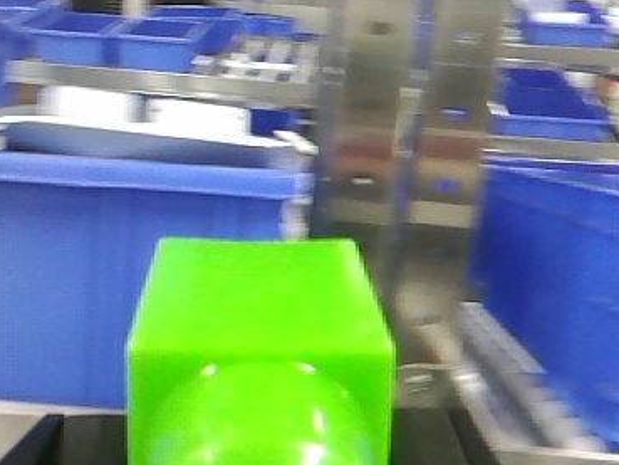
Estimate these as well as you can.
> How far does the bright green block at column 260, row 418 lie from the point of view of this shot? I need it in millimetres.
84
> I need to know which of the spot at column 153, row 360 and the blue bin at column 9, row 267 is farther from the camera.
blue bin at column 9, row 267
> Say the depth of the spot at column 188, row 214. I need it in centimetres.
47.5
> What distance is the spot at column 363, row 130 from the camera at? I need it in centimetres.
56.6
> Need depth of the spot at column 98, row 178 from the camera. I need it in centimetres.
45.7
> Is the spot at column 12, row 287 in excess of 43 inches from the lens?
nope
